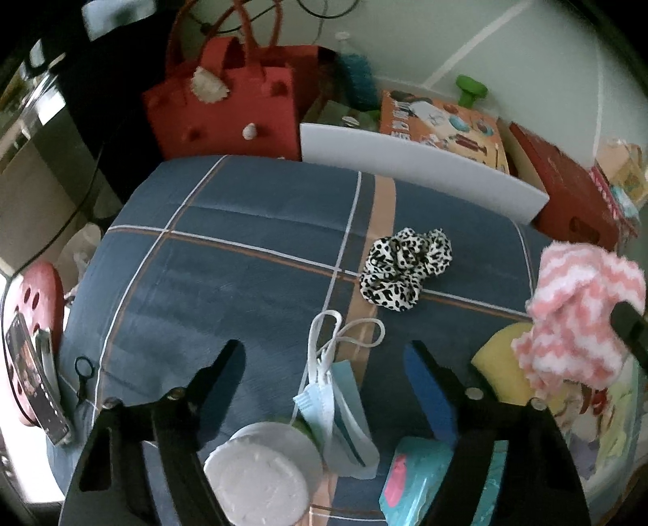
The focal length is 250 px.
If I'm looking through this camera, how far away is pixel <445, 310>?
about 21.2 centimetres
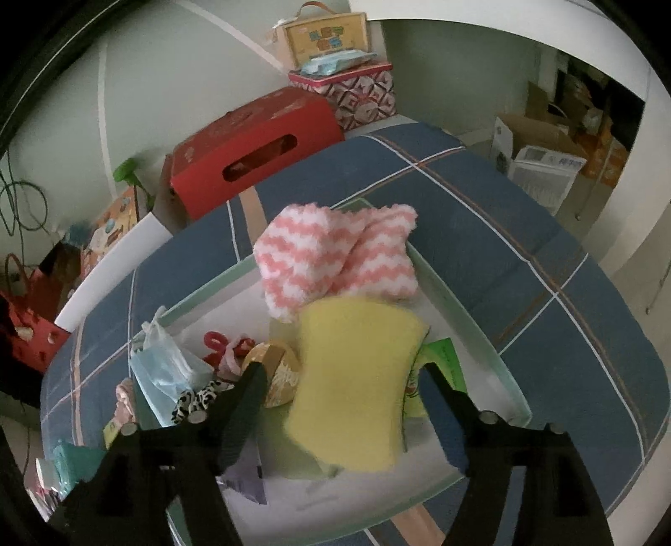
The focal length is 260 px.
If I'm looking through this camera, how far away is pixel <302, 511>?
about 14.3 centimetres
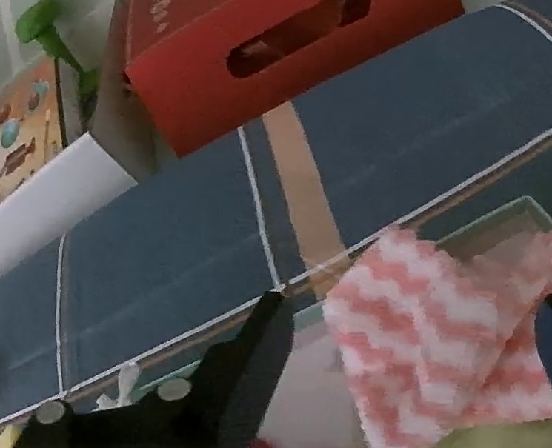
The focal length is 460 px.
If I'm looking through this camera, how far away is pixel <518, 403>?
about 15.7 centimetres
